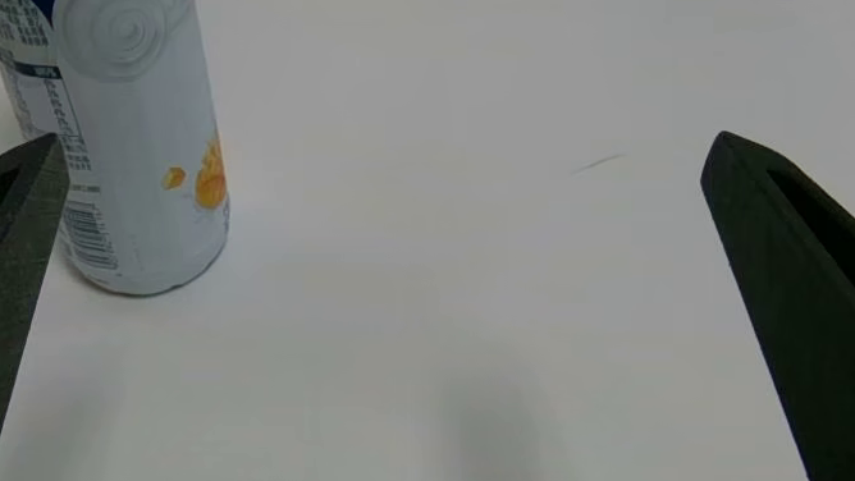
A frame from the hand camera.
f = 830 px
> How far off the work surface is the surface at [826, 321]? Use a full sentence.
Measured up from the work surface, the surface at [826, 321] is at 0.107 m.
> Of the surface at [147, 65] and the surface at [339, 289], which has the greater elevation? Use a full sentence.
The one that's higher is the surface at [147, 65].
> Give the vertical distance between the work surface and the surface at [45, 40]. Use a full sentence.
The surface at [45, 40] is 0.086 m above the work surface.
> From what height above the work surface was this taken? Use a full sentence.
The lens's height over the work surface is 0.179 m.
